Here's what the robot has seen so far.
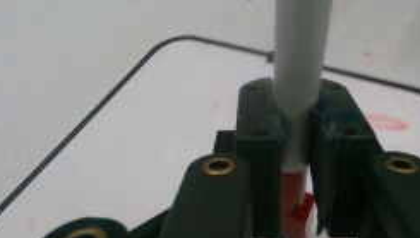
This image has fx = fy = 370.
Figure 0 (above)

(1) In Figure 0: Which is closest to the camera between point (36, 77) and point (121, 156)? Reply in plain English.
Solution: Point (121, 156) is nearer the lens.
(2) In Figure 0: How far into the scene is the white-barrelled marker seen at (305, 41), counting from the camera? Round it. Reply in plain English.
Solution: The depth is 8 cm.
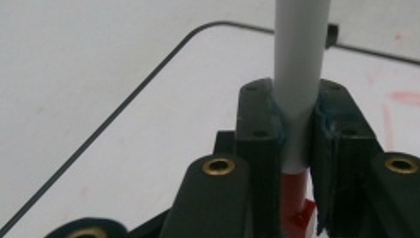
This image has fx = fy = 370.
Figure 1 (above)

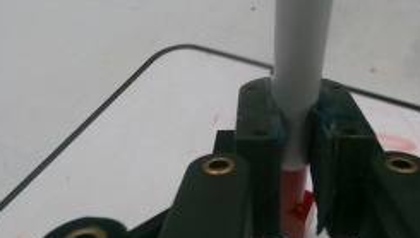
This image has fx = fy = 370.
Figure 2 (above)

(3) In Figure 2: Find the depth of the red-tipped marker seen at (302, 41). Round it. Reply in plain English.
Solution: I'd say 8 cm.
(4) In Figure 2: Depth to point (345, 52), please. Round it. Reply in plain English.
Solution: Roughly 20 cm.
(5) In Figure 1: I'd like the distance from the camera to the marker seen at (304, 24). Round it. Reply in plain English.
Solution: It's 8 cm away.
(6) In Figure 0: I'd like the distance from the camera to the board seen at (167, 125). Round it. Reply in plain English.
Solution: Estimated at 18 cm.
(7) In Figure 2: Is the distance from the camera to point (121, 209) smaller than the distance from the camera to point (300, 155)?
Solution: no
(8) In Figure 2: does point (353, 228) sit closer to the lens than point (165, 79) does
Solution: yes
